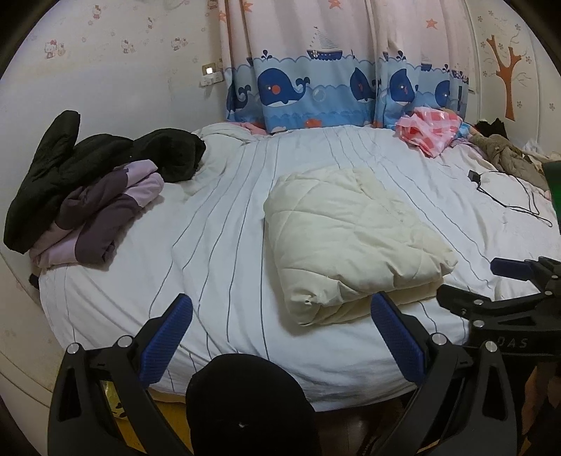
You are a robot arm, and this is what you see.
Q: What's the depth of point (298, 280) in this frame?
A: 9.5 in.
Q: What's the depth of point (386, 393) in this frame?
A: 9.1 in.
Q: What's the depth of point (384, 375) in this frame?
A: 8.9 in.
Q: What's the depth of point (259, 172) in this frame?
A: 31.9 in.
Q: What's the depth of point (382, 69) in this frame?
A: 32.9 in.
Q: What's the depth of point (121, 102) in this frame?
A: 29.9 in.
